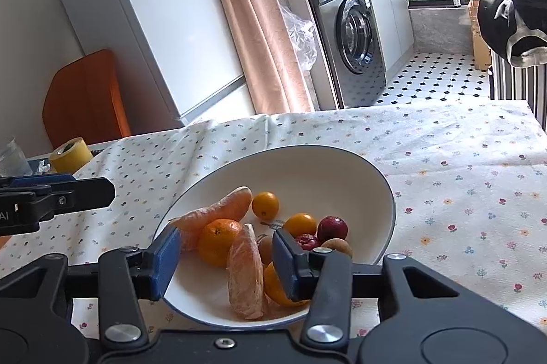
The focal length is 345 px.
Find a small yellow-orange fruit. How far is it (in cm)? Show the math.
Location: (265, 204)
Endpoints: (257, 194), (275, 218)
Apparent size = √((275 - 257)² + (218 - 194)²) = 30 px
Real size ≈ 2.8 cm
Depth = focal length × real size / apparent size = 345 × 2.8 / 30 = 32.2 cm
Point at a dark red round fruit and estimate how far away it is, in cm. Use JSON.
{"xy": [332, 227], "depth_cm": 25.0}
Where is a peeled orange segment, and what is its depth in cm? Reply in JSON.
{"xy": [244, 283], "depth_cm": 22.2}
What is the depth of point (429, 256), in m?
0.218
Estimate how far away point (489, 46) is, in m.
0.781
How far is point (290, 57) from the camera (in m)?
1.300
